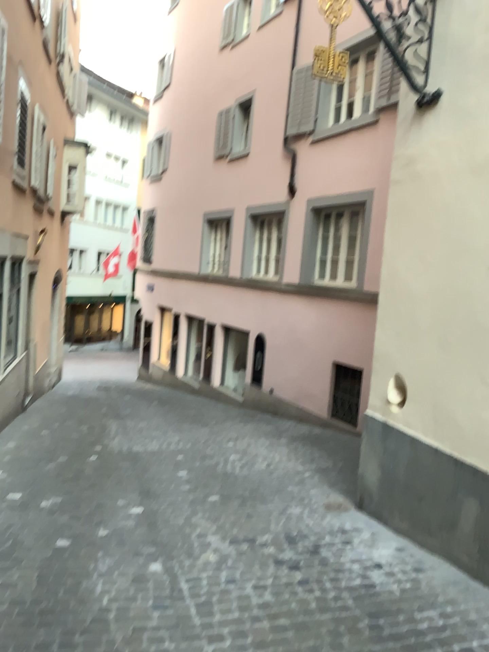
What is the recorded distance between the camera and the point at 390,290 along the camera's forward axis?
183 inches

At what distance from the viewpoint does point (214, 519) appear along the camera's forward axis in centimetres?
445

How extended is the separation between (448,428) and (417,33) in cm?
303

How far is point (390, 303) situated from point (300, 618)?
2.63 meters

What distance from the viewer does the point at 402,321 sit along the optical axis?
14.7ft

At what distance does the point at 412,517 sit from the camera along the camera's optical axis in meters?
4.16

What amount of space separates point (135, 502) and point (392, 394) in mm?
2421

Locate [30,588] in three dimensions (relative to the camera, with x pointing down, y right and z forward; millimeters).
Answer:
(1556, -1266, 3201)

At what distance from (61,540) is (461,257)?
3504 millimetres

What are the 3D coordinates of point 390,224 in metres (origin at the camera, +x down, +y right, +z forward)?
(-0.85, 1.22, 4.61)

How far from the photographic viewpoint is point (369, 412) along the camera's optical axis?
15.9 feet

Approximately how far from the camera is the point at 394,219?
4574 millimetres

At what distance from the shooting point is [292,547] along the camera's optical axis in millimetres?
3973

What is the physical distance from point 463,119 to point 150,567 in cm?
375

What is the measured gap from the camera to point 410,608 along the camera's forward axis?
3.15m

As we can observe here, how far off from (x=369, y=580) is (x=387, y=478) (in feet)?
3.75

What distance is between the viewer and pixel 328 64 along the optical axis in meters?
4.13

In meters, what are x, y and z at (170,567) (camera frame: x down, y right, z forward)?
(1.62, -0.50, 3.61)
